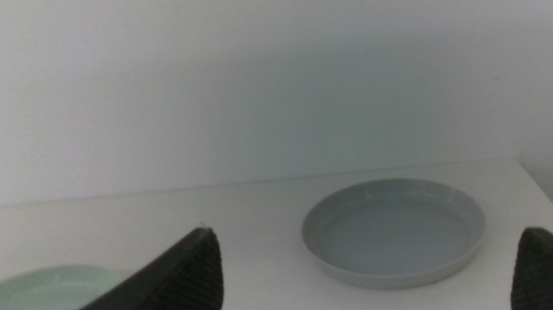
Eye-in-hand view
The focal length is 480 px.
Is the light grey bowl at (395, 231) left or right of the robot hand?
Right.
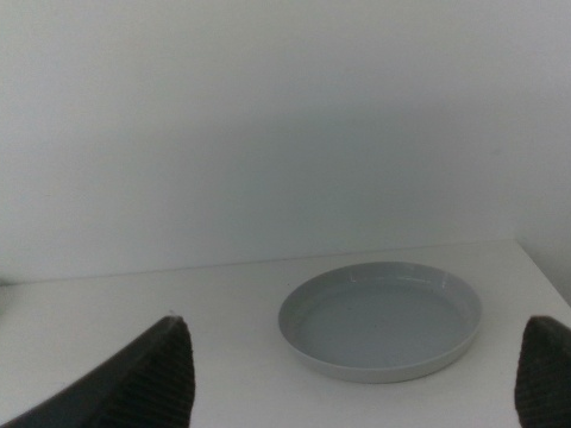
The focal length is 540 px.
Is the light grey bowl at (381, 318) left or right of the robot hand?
Right.
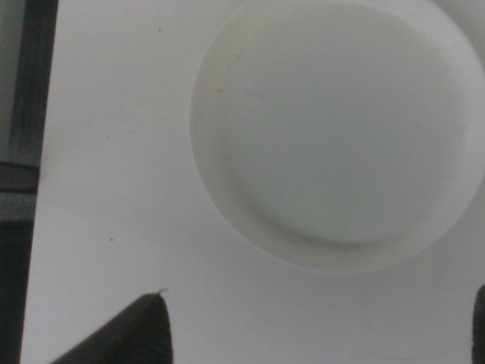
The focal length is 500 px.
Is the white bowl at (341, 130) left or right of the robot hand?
Right.
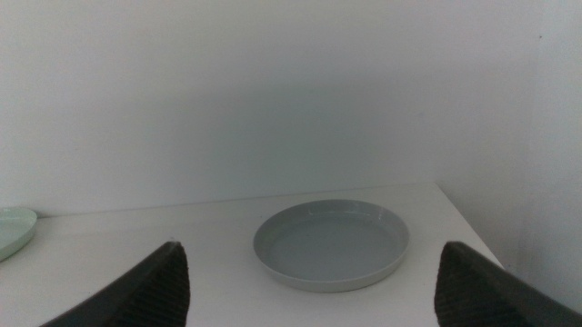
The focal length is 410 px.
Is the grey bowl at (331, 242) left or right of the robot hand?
Right.
